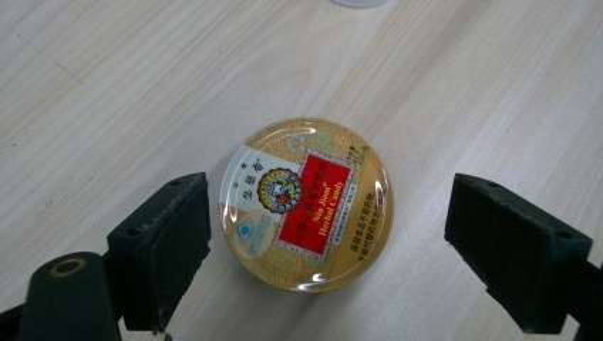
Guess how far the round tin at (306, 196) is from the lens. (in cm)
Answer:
12.3 centimeters
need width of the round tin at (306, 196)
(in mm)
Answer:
69 millimeters
